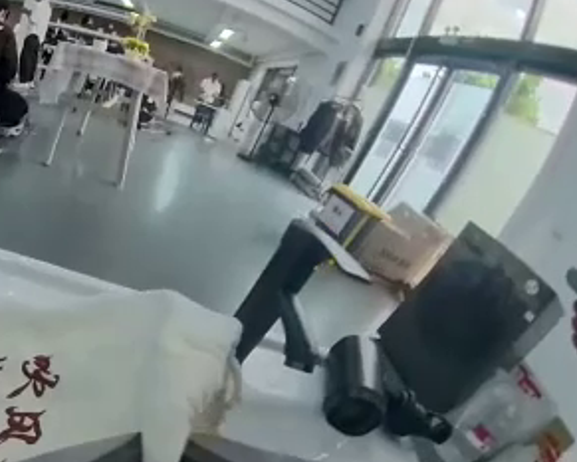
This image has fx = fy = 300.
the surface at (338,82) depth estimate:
16.5 ft
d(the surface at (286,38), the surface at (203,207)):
16.7 ft
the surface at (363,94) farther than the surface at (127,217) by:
11.5 ft
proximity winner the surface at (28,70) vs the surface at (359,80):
the surface at (28,70)
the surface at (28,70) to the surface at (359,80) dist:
16.4 ft
